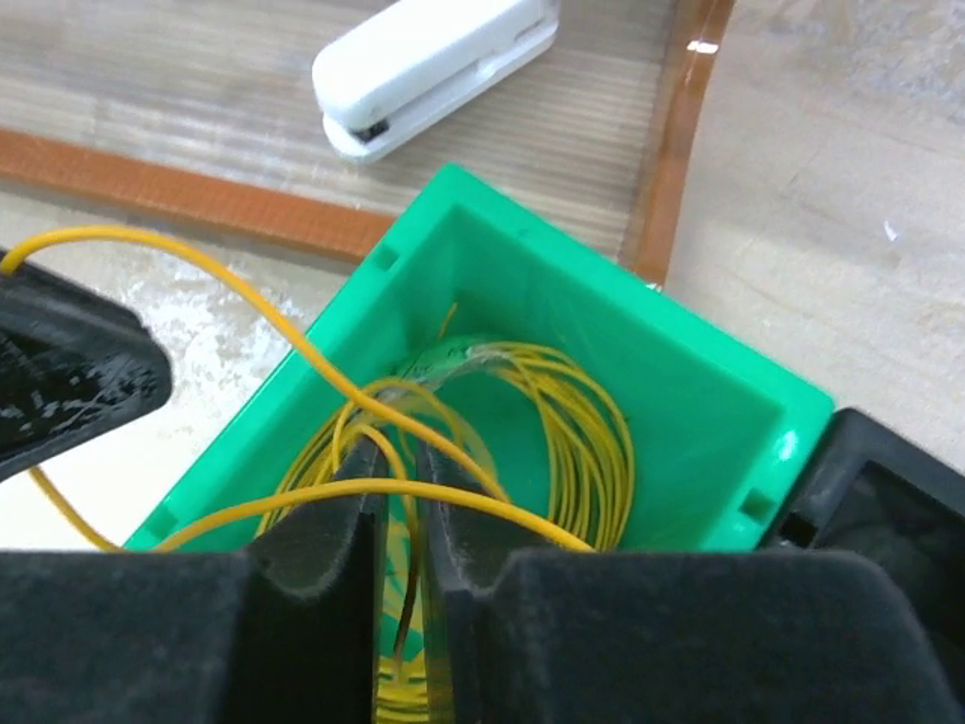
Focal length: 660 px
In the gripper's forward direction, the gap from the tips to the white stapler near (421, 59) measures 15cm.
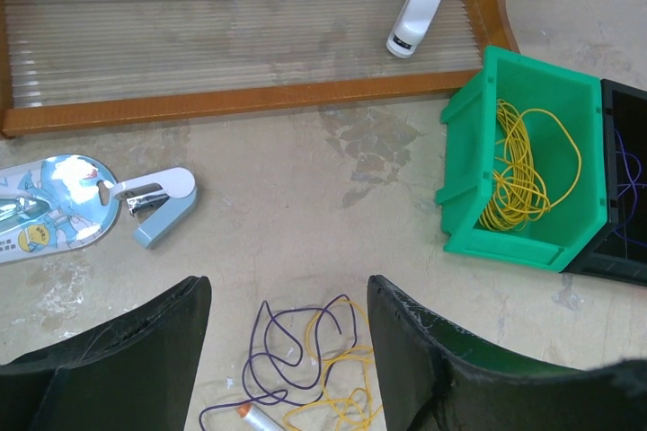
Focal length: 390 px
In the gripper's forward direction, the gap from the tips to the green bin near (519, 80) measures 26cm.
